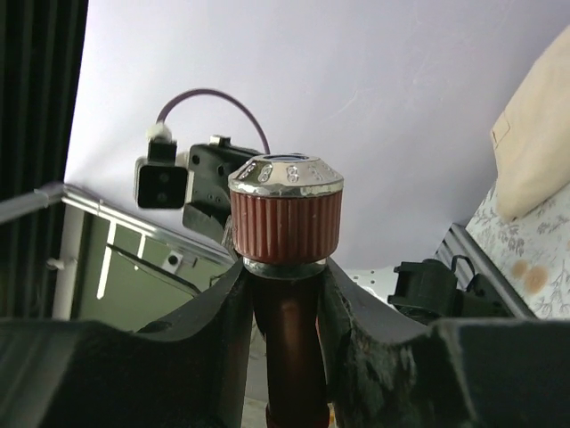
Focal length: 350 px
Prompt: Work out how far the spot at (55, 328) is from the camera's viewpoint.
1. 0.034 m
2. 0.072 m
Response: 1.

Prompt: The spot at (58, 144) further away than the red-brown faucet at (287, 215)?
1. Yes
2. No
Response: 1.

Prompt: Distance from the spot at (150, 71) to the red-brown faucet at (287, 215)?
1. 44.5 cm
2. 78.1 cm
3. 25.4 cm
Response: 2.

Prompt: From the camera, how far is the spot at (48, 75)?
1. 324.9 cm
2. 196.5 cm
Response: 2.

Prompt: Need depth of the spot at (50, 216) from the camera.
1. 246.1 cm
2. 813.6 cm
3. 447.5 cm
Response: 1.

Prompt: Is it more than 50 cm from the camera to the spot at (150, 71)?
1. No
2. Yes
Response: 2.

